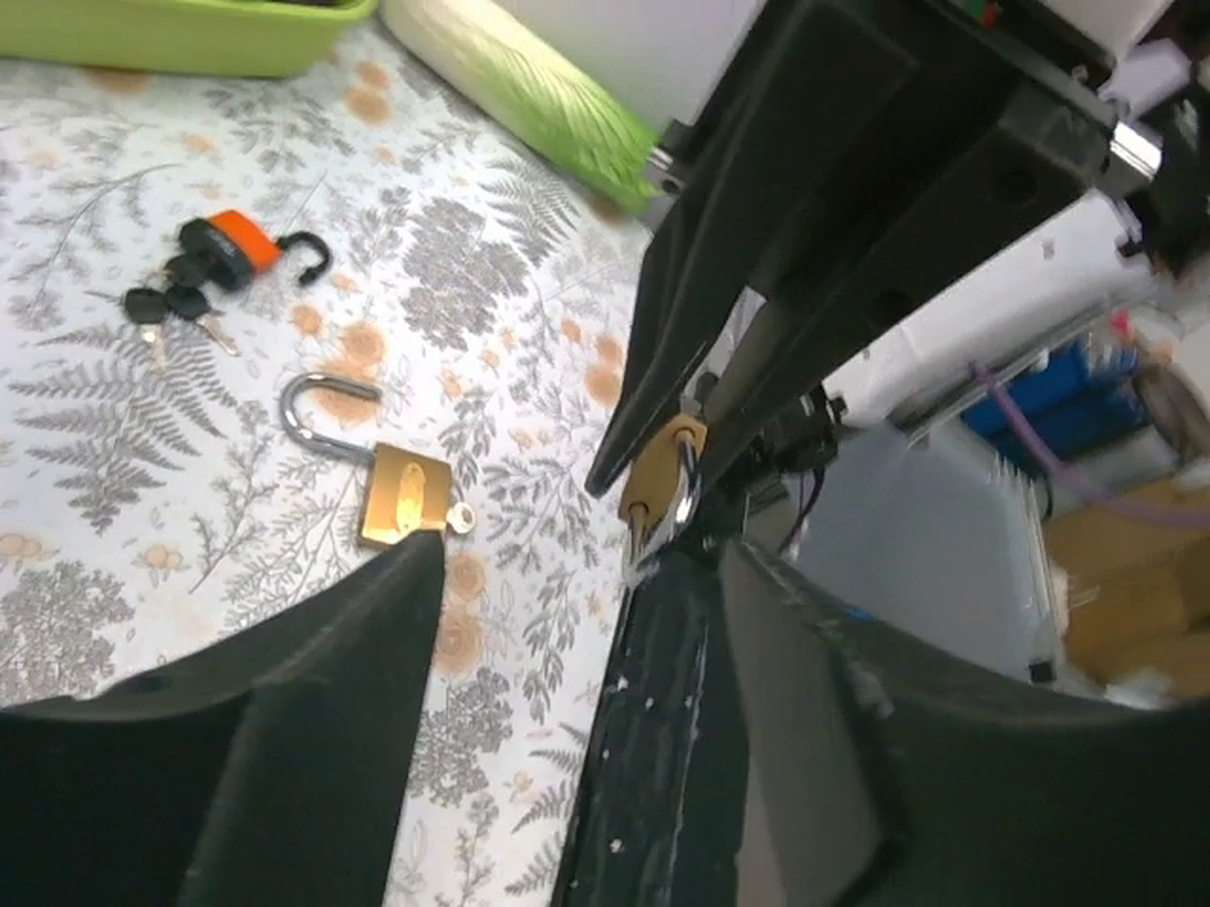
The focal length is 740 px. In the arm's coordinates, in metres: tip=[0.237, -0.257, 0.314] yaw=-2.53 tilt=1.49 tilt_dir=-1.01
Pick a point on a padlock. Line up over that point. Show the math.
Padlock: pixel (229, 250)
Spot straight below the gripper: (254, 783)
Gap right in the image: about -0.096 m
Gap up in the image: about 0.285 m
Image right, in the arm's axes = (cos(yaw), sin(yaw)) = (cos(-2.53), sin(-2.53)) = (-0.819, -0.574)
Image up, in the arm's axes = (-sin(yaw), cos(yaw)) = (0.574, -0.819)
Move = gap right * image right + gap up * image up = -0.096 * (-0.819, -0.574) + 0.285 * (0.574, -0.819) = (0.242, -0.178) m
Target = tip + move = (0.237, -0.257) + (0.242, -0.178) = (0.479, -0.435) m
Length of the move = sqrt(0.242^2 + (-0.178)^2) = 0.300 m
Lined up already (within 0.02 m)? 0.300 >= 0.02, so no
